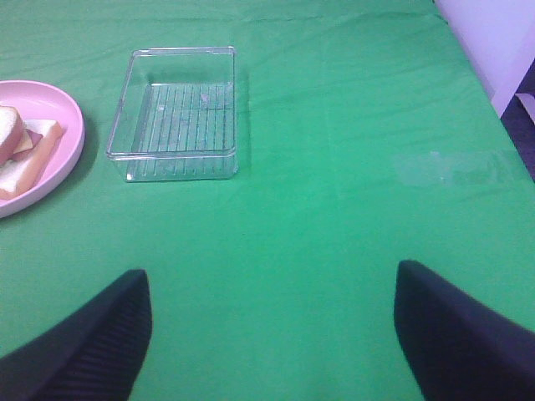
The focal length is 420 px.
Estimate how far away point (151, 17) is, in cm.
67.8
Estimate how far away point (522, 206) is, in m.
0.440
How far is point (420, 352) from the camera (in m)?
0.105
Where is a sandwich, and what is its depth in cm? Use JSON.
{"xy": [21, 154], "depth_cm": 44.5}
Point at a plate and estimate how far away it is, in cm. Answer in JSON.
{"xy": [63, 125], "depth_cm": 50.6}
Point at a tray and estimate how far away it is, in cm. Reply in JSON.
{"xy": [177, 113], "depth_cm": 53.3}
